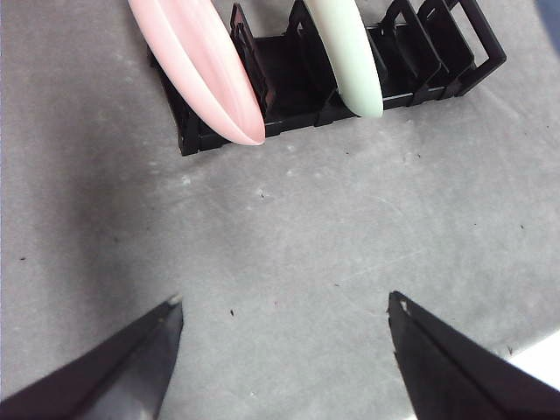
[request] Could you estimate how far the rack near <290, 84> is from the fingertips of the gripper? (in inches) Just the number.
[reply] 14.9
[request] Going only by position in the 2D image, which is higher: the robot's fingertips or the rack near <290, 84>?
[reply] the rack near <290, 84>
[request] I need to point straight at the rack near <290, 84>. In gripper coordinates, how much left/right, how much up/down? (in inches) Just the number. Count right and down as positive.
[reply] [0.1, -1.8]
